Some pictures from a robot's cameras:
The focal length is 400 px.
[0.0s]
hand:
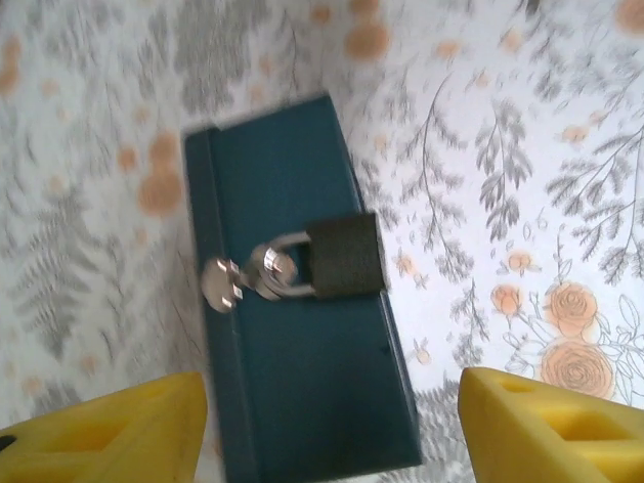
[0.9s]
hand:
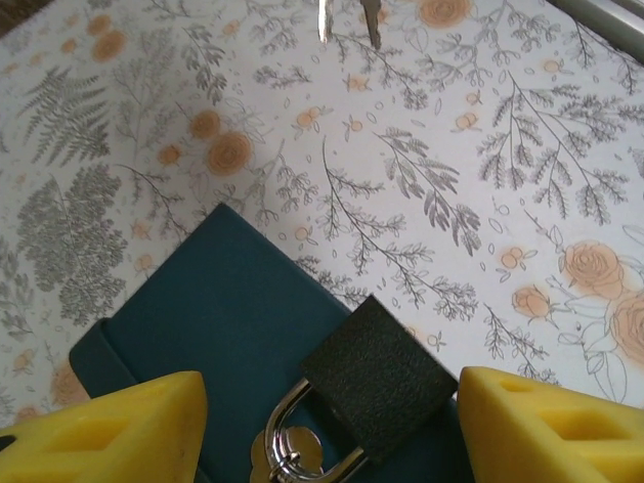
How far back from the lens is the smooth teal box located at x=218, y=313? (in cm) 12.8
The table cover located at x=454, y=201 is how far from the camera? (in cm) 25.1
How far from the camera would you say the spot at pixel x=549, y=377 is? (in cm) 20.4
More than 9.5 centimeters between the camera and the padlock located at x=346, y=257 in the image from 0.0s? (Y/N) Y.
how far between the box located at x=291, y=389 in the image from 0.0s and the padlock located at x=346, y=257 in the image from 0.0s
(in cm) 5.6
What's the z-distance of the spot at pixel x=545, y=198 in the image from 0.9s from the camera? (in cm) 23.6
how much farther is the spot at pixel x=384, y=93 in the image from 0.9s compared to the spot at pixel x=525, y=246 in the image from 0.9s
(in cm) 6.4
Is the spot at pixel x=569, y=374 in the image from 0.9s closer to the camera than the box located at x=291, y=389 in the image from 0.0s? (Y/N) N.
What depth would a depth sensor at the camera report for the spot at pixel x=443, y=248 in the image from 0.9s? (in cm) 24.2
